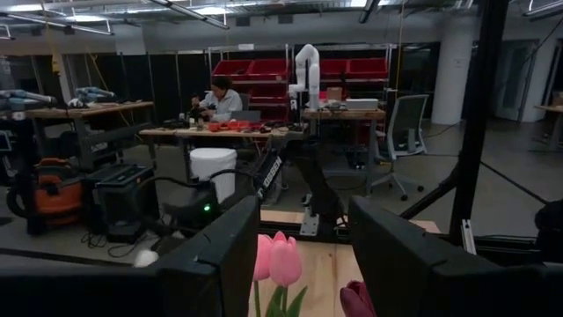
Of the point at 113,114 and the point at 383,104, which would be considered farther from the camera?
the point at 113,114

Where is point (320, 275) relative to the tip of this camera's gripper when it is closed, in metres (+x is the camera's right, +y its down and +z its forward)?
(0.086, 0.274, 0.621)

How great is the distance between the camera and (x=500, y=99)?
5988mm

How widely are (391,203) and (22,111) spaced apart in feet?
13.73

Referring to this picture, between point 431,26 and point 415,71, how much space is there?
2.617ft

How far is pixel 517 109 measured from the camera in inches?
225.72

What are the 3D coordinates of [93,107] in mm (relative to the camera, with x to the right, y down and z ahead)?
(-2302, -646, 3427)

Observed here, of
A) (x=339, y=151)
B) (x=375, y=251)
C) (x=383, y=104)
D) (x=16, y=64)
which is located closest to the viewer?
(x=375, y=251)

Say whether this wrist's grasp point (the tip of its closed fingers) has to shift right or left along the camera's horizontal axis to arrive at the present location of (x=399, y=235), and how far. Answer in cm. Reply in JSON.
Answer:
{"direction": "right", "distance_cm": 2.0}

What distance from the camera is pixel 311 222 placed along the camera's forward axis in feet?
3.10

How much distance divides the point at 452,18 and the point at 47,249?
6.47m

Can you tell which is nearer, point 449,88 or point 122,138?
point 122,138

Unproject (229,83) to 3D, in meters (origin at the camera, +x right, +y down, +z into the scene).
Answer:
(-0.669, -0.963, 3.523)

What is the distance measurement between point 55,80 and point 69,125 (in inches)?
54.65

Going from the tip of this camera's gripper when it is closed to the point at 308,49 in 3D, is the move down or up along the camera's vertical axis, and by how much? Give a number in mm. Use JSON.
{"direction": "up", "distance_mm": 1025}

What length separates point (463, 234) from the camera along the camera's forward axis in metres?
0.76

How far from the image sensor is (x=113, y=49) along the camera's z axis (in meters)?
4.97

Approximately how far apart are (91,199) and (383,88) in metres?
3.58

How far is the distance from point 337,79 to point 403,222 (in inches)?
156.37

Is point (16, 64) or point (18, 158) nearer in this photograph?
point (18, 158)

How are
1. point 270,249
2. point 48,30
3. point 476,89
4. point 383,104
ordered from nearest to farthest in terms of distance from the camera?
point 270,249 → point 476,89 → point 383,104 → point 48,30

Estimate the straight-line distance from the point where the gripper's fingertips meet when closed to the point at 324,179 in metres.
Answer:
0.64

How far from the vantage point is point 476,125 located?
696mm

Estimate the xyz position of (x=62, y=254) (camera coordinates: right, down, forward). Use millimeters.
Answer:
(-1771, 747, 2263)

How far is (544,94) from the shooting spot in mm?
5333

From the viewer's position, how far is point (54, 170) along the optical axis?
2573 mm

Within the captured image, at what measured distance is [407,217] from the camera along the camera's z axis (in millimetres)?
806
